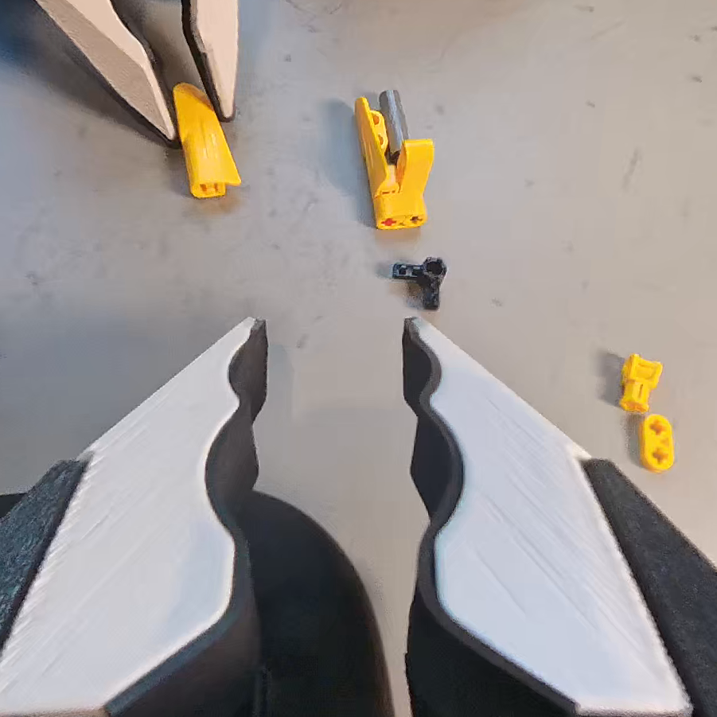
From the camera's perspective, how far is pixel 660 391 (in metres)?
0.189

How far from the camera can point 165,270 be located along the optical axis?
189 millimetres

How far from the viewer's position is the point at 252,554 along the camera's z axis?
147 millimetres

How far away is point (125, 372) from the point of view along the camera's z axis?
6.91 inches

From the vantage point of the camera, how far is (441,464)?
0.103m

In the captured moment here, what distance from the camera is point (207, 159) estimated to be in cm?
19.4

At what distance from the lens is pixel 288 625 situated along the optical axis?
13.9 cm

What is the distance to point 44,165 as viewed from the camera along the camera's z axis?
0.199 m

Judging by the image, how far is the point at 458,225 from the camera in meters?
0.204
